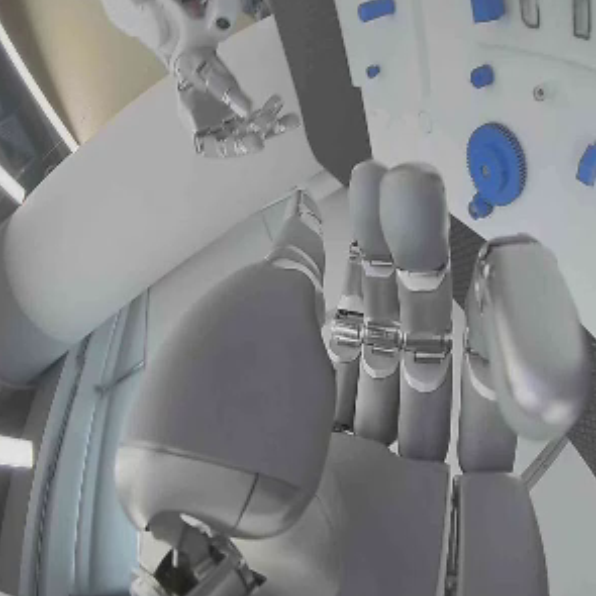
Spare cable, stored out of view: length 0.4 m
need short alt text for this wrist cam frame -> A silver robot hand seen from its wrist, with blue parts on a white surface and another robot hand in the background.
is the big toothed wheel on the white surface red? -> No, it's blue.
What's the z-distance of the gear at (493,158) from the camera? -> 18.1 cm.
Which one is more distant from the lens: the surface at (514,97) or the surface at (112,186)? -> The surface at (112,186).
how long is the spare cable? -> 0.4 m
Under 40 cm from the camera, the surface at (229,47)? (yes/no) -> No.
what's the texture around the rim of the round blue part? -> Its rim is ridged with small, evenly spaced teeth.
